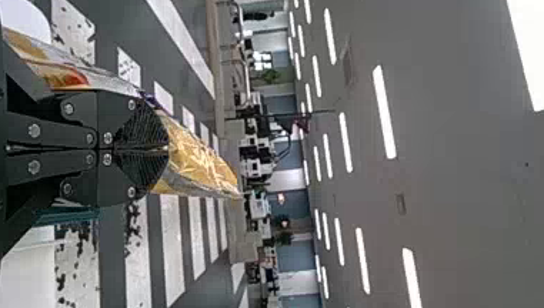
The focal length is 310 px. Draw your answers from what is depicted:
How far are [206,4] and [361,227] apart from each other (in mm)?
5719

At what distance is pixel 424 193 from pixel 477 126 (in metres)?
1.189

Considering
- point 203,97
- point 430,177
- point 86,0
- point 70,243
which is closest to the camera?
point 70,243

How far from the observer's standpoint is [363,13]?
4658 millimetres

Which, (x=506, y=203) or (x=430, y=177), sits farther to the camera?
(x=430, y=177)

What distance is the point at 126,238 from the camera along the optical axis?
2.274m

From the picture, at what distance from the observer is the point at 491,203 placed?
230.6 cm

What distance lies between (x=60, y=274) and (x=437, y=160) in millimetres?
3101

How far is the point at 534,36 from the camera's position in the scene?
1762 mm

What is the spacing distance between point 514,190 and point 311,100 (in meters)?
8.670

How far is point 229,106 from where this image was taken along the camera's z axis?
24.192ft

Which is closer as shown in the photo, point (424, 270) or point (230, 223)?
point (424, 270)

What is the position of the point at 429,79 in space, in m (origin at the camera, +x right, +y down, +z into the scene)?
(1.509, -0.724, 2.981)

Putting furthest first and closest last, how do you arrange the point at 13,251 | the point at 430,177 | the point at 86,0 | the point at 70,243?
the point at 430,177 → the point at 86,0 → the point at 70,243 → the point at 13,251

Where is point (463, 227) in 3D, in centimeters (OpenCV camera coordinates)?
(165.0, 63.5, 269.9)

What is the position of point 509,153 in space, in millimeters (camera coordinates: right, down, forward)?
(1575, -6, 2073)

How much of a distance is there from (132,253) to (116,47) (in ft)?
5.284

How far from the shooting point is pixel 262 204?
9.301 meters

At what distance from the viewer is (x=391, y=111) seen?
156.87 inches

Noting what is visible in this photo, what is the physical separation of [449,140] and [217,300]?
13.293 feet

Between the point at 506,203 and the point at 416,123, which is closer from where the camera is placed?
the point at 506,203

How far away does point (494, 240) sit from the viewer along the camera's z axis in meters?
2.322

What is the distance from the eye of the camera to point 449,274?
118.85 inches
